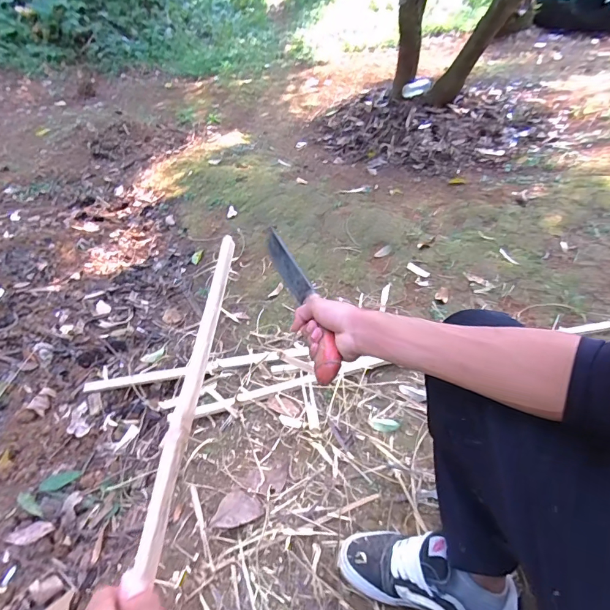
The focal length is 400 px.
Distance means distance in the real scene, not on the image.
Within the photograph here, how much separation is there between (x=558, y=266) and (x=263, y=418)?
1035mm

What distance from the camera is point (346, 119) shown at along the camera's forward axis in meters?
2.384

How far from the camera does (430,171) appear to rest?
1922 millimetres

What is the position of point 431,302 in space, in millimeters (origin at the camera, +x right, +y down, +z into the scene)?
(373, -8, 1181)

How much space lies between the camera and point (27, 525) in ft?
2.689

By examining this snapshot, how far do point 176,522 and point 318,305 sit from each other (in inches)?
22.57

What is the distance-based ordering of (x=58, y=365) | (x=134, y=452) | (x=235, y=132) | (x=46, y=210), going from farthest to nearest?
(x=235, y=132) > (x=46, y=210) > (x=58, y=365) > (x=134, y=452)

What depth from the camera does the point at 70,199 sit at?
2.029 metres

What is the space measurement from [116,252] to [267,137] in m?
1.314

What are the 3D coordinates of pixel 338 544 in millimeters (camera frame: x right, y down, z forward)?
(61, 439, 734)

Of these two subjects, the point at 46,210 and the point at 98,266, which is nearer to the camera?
the point at 98,266

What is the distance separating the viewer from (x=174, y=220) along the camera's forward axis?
5.635 ft

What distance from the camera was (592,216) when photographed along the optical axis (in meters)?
1.441

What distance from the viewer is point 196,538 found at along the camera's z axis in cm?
76.8

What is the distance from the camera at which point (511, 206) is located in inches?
60.68

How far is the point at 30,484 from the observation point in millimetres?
874

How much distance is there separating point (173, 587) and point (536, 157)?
215.2 centimetres

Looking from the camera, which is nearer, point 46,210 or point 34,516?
point 34,516

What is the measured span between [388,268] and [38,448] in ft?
3.481

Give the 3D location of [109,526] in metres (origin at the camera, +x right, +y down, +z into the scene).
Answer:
(-0.412, 0.468, 0.845)

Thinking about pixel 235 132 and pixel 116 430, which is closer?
pixel 116 430

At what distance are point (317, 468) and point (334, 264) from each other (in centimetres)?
67.6

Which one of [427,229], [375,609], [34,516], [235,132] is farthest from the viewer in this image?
[235,132]
